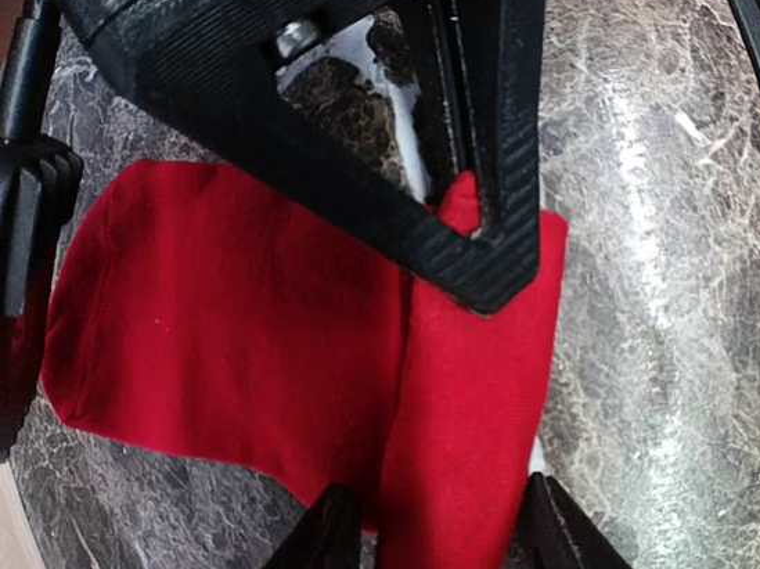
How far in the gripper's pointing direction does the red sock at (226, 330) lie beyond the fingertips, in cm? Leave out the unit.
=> 3.6
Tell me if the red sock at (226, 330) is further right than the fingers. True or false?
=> false
